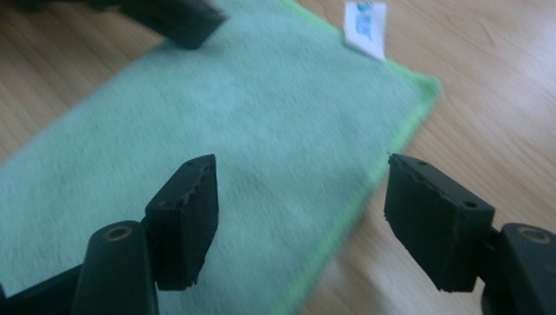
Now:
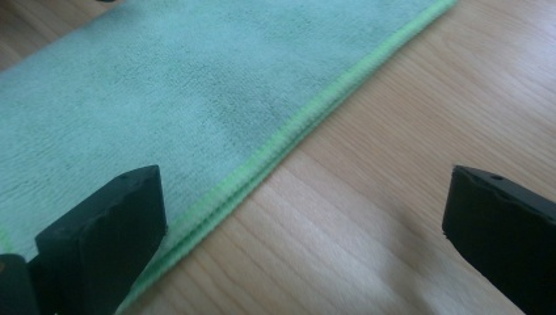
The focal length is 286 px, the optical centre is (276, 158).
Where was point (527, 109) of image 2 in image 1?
[522, 178]
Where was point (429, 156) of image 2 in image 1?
hidden
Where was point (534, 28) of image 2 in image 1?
[536, 87]
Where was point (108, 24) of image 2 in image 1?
moved
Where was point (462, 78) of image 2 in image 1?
[460, 138]
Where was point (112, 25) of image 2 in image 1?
moved
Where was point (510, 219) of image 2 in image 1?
on the gripper
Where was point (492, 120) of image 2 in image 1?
[486, 188]
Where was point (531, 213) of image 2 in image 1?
on the gripper
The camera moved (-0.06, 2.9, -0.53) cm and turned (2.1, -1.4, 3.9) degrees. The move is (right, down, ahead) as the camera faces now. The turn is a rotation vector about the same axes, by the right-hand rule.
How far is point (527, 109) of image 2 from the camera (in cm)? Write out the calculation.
Same point in image 1: (522, 178)
Lens distortion: small
Corrected for the turn = (522, 178) rotated by (-2.1, 1.4, -3.9) degrees = (536, 172)
Shift in y = 172 - 109 = 63 px
Pixels from centre = 172 - 158 = 14 px
Depth = (focal length * move down - pixels from centre * move ahead) / shift = (286 * 2.9 - 14 * (-0.53)) / 63 = (829.4 - (-7.42)) / 63 = 836.82 / 63 = 13.3 cm
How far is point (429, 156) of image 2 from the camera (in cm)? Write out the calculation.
Same point in image 1: hidden, so can't triangulate
Depth ≈ 12.2 cm
